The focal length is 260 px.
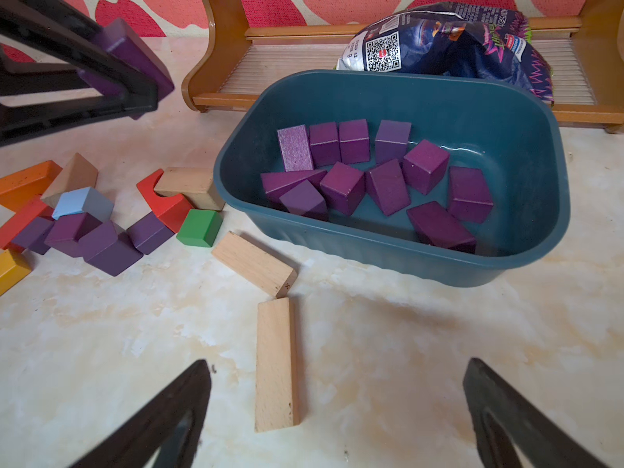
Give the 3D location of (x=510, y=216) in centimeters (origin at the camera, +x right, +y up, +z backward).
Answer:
(16.3, 1.3, -20.0)

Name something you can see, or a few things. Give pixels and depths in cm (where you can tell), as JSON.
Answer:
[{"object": "teal storage bin", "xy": [404, 255]}, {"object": "snack bag", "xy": [457, 40], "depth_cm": 22.1}]

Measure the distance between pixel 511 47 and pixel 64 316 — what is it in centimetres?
46.4

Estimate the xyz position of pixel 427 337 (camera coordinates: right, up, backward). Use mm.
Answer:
(83, -68, -182)

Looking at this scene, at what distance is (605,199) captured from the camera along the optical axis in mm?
202

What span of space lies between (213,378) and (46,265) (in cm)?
22.3

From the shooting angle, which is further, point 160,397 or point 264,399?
point 264,399

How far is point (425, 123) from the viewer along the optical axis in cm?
24.7

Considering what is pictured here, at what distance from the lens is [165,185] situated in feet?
0.889

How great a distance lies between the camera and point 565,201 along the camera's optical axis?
0.140 metres

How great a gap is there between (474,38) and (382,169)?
0.442 ft

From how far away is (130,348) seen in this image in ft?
0.737

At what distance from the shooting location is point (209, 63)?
37.3 centimetres

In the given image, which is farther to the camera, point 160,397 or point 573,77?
point 573,77

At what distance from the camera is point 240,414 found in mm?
185

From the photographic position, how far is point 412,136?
0.862 ft

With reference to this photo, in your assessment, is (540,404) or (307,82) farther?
(307,82)

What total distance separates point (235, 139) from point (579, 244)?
291 millimetres
